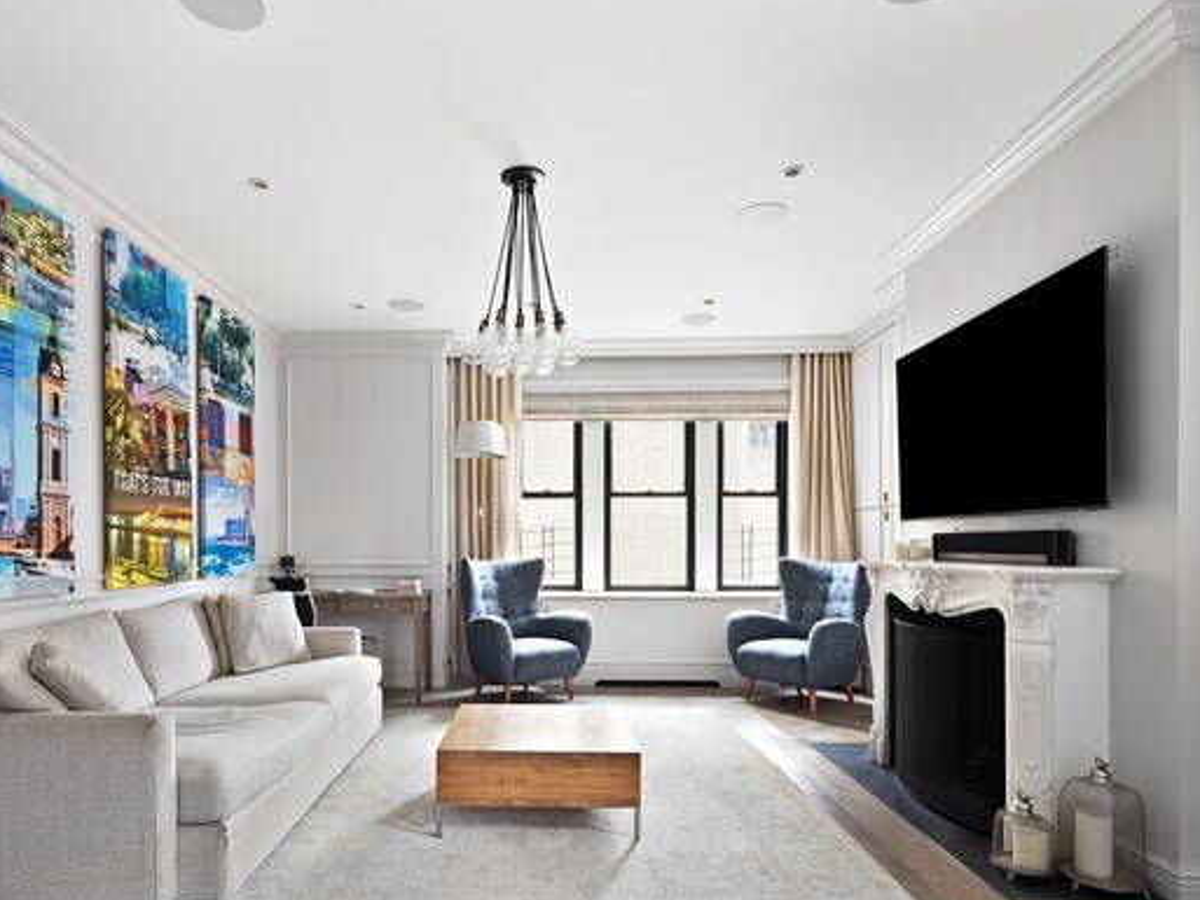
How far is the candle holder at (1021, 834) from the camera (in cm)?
279.7
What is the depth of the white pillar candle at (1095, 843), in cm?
266.6
